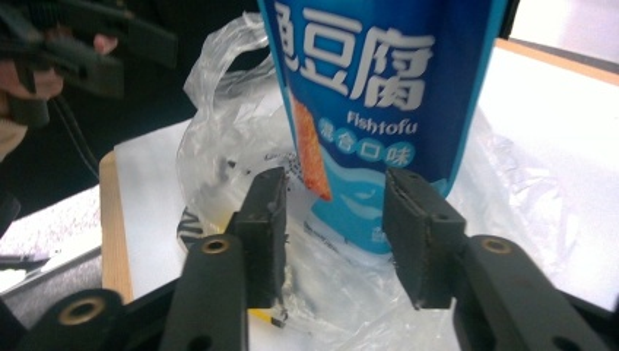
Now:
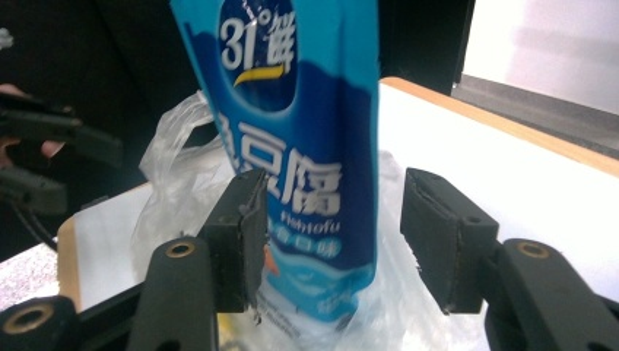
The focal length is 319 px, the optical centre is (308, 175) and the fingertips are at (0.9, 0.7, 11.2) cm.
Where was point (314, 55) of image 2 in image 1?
out of view
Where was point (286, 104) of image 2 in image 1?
out of view
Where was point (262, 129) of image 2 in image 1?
[331, 13]
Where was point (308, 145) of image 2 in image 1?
[396, 14]
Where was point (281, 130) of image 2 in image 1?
[357, 7]
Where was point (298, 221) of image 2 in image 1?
[368, 121]
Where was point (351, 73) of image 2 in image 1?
out of view
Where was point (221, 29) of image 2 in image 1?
out of view
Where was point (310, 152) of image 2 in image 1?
[398, 22]
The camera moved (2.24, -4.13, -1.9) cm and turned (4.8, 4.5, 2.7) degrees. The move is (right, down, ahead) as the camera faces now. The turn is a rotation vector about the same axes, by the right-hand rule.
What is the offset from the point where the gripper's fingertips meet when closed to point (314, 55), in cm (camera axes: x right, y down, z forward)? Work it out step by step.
Match in image 1: out of view, so can't triangulate
Depth by eye: about 13.3 cm
Right of the camera = (x - centre x) * depth / focal length = (314 - 308) * 13.3 / 319 = 0.3 cm
Down from the camera = (y - centre y) * depth / focal length = (55 - 175) * 13.3 / 319 = -5.0 cm
Offset = (right, down, depth) - fingertips = (0.3, -5.0, 13.3) - (0.9, 0.7, 11.2) = (-0.6, -5.7, 2.1) cm
If I closed now, would that point be between the fingertips? no
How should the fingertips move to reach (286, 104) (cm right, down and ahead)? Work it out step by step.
Match in image 1: out of view, so can't triangulate
Depth by eye: about 15.6 cm
Right of the camera = (x - centre x) * depth / focal length = (286 - 308) * 15.6 / 319 = -1.1 cm
Down from the camera = (y - centre y) * depth / focal length = (104 - 175) * 15.6 / 319 = -3.5 cm
Offset = (right, down, depth) - fingertips = (-1.1, -3.5, 15.6) - (0.9, 0.7, 11.2) = (-2.0, -4.2, 4.4) cm
If I closed now, would that point be between the fingertips? no
